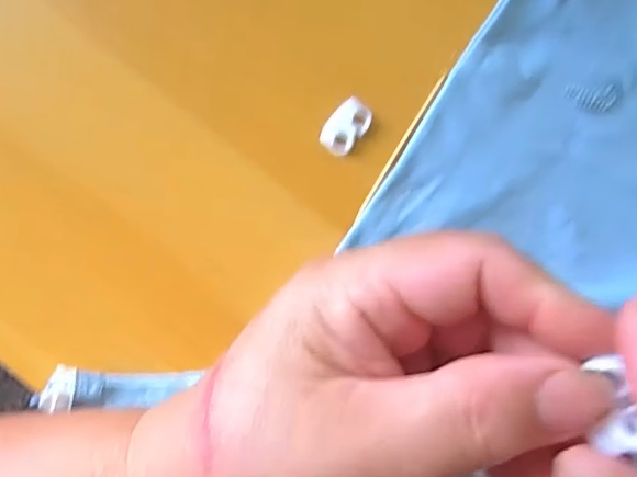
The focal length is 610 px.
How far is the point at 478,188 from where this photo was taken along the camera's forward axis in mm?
218

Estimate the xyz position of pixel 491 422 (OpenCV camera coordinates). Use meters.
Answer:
(0.037, 0.040, 0.133)

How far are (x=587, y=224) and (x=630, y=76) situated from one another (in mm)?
54

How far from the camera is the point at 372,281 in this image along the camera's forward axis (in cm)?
14.5

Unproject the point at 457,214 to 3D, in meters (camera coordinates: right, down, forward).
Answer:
(0.050, -0.009, 0.217)

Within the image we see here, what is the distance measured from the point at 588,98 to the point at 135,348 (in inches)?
7.41

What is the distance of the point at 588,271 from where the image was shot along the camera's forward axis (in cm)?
22.0

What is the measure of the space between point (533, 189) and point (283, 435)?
0.432 ft

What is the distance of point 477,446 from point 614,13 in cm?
16.4

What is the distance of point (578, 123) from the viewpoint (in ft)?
0.713

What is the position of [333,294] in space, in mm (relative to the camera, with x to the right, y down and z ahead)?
(4, 13, 147)

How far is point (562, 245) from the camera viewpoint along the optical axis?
0.220 meters

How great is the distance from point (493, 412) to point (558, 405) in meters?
0.016

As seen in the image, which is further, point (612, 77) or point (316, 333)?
point (612, 77)

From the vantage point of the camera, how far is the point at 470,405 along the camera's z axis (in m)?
0.134

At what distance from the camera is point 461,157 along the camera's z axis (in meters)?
0.218

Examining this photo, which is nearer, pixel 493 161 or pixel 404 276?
pixel 404 276

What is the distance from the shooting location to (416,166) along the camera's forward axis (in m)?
0.218

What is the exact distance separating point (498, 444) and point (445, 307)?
32mm

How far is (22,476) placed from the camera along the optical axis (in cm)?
17.3
